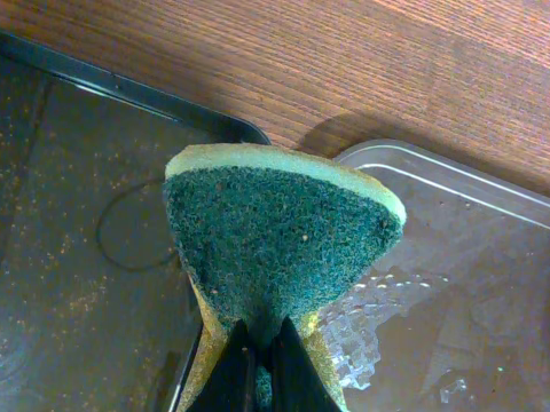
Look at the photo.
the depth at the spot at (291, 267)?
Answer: 93 mm
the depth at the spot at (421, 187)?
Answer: 244 mm
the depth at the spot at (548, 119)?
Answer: 256 mm
